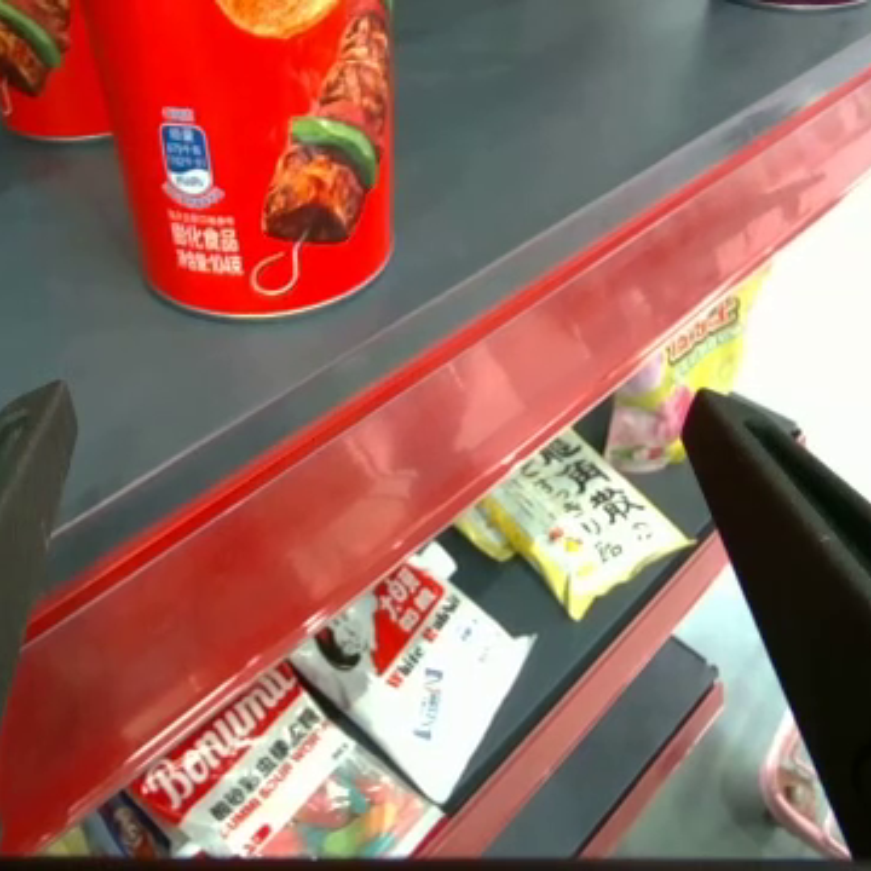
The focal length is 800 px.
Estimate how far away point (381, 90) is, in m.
0.175
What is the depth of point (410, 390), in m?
0.182
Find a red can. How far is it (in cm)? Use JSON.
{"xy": [255, 134], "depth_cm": 16.3}
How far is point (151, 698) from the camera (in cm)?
15.1
